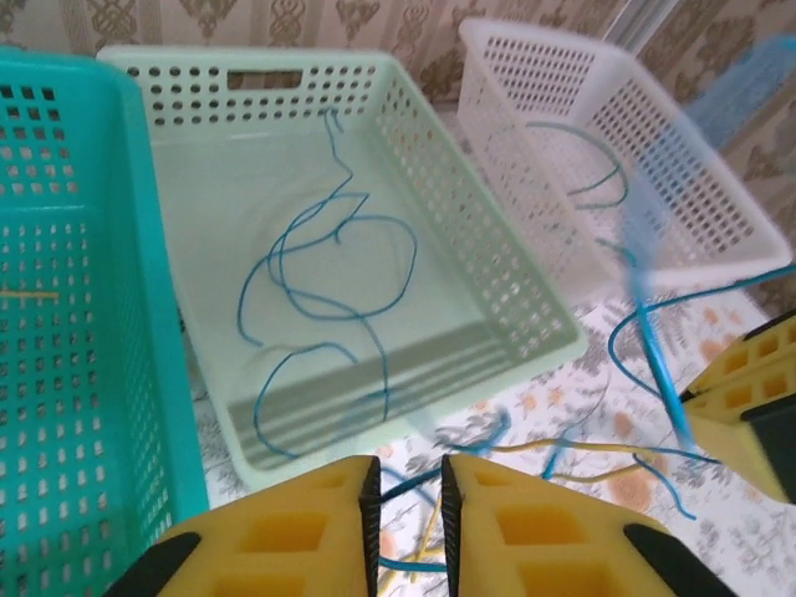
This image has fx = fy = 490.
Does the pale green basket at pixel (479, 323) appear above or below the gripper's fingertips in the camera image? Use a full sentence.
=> In the camera image, the pale green basket at pixel (479, 323) is above the gripper's fingertips.
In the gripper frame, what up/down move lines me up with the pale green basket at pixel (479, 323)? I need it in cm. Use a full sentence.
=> The TCP, moving up or down in the gripper's own frame to center on the pale green basket at pixel (479, 323), needs to go 13.5 cm down.
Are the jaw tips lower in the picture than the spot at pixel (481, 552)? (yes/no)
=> No.
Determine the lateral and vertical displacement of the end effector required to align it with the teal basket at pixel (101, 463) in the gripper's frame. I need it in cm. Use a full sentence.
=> To line the gripper up with the teal basket at pixel (101, 463) in its own frame, it should move 17.7 cm left and 13.6 cm down.
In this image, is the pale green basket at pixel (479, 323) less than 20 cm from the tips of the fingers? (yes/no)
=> no
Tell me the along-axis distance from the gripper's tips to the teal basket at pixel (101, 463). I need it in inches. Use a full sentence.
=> Ignoring sideways offset, the teal basket at pixel (101, 463) is ahead of the fingertips along the tool axis by 5.5 in.
